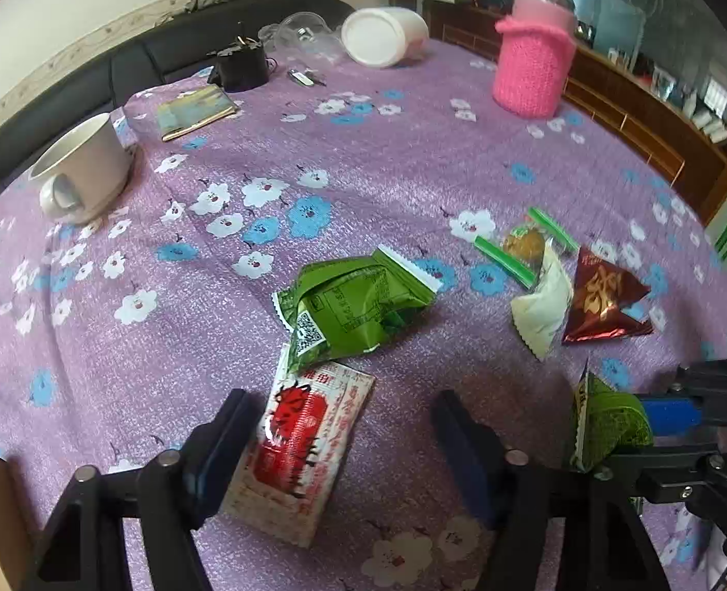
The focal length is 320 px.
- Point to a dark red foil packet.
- <605, 297>
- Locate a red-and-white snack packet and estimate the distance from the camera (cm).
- <306, 447>, 10.2 centimetres
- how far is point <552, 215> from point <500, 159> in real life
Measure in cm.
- approx 6.4 centimetres
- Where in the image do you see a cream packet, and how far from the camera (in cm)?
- <543, 303>, 12.2 centimetres
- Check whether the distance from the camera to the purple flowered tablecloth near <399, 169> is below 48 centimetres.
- yes
